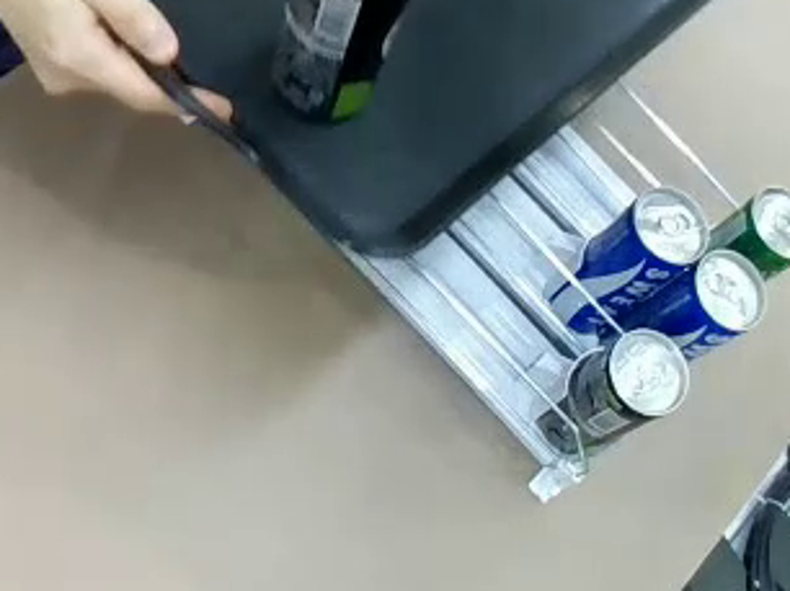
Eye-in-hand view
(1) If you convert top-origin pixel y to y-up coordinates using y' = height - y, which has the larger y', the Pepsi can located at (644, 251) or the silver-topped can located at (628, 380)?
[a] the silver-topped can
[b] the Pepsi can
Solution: [b]
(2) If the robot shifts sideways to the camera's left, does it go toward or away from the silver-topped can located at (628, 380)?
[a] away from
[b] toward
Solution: [a]
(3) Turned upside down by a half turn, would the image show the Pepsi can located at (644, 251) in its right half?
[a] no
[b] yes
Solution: [a]
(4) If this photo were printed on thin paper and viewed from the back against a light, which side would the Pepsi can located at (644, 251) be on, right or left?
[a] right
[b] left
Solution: [b]
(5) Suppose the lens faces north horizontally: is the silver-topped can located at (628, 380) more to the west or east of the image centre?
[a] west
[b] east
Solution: [b]
